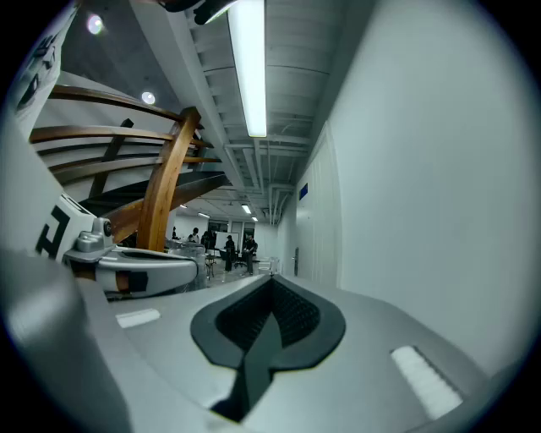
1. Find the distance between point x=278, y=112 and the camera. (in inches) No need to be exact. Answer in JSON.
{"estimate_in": 45}
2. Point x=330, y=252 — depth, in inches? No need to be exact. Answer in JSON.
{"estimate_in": 29}
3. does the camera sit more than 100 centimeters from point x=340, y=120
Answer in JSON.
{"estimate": false}
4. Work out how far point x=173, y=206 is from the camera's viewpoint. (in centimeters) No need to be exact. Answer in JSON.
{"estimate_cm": 99}
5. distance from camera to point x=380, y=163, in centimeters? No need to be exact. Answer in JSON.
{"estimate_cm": 37}
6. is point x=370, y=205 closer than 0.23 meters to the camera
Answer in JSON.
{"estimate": false}
